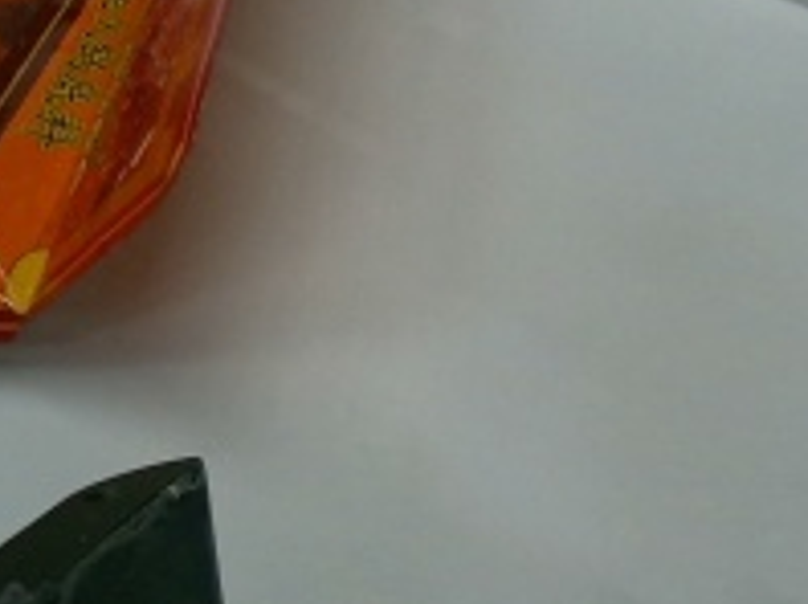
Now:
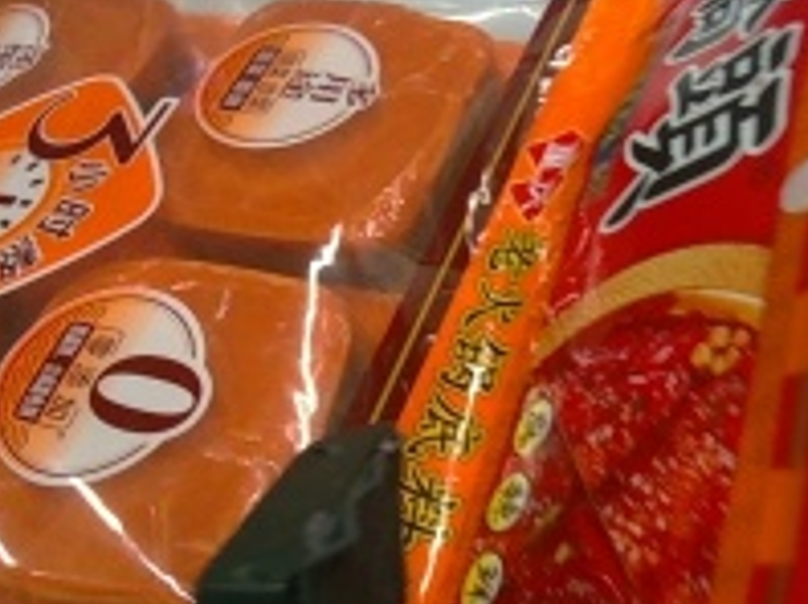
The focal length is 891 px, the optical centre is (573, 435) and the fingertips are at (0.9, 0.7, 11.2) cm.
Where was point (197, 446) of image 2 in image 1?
out of view
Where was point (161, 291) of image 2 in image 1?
out of view
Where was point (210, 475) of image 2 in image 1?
out of view
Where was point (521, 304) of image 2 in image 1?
[123, 26]
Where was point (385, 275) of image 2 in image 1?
[13, 14]
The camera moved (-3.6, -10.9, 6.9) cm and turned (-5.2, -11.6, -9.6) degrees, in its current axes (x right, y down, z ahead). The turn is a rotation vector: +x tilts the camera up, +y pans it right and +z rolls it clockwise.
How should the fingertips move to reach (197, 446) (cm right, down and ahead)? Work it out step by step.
In image 1: out of view, so can't triangulate
Estimated depth ≈ 13.1 cm
Right of the camera = (x − centre x) × depth / focal length = (197 − 573) × 13.1 / 891 = -5.5 cm
Down from the camera = (y − centre y) × depth / focal length = (446 − 435) × 13.1 / 891 = 0.2 cm
From the fingertips = (right, down, depth) − fingertips = (-5.5, 0.2, 13.1) − (0.9, 0.7, 11.2) = (-6.4, -0.5, 1.9) cm
Between the fingers? no
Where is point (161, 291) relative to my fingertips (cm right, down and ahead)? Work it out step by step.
In image 1: out of view, so can't triangulate
Estimated depth ≈ 14.4 cm
Right of the camera = (x − centre x) × depth / focal length = (161 − 573) × 14.4 / 891 = -6.7 cm
Down from the camera = (y − centre y) × depth / focal length = (291 − 435) × 14.4 / 891 = -2.3 cm
From the fingertips = (right, down, depth) − fingertips = (-6.7, -2.3, 14.4) − (0.9, 0.7, 11.2) = (-7.6, -3.0, 3.2) cm
Between the fingers? no
